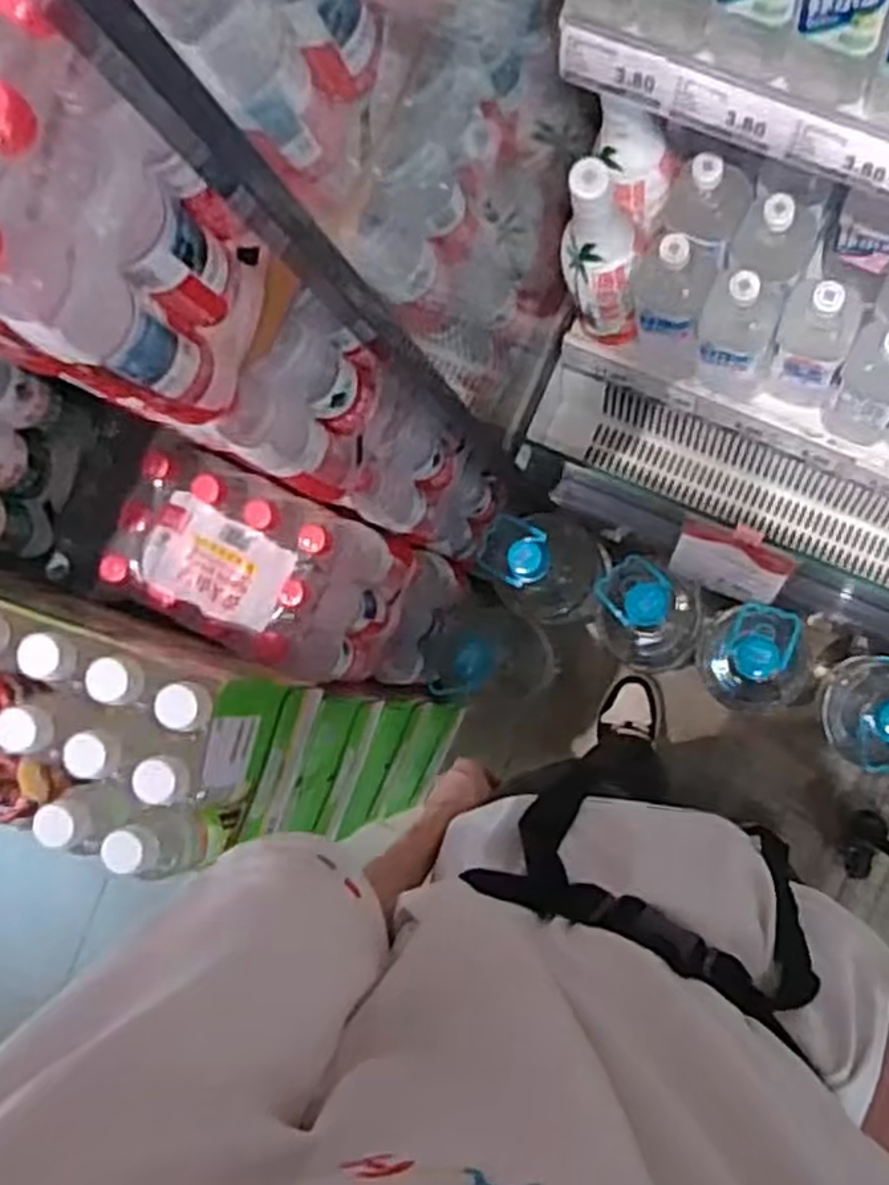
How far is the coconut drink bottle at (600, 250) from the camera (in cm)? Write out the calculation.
Edge pixels: (599, 158), (599, 341)
True size ≈ 19.5 cm
Apparent size = 341 - 158 = 183 px
Focal length ≈ 890 px
Depth = focal length · true size / apparent size = 890 · 19.5 / 183 = 94.8 cm
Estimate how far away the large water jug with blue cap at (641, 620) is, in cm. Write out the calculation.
Edge pixels: (646, 557), (646, 671)
True size ≈ 17.1 cm
Apparent size = 671 - 557 = 114 px
Depth = focal length · true size / apparent size = 890 · 17.1 / 114 = 133.5 cm
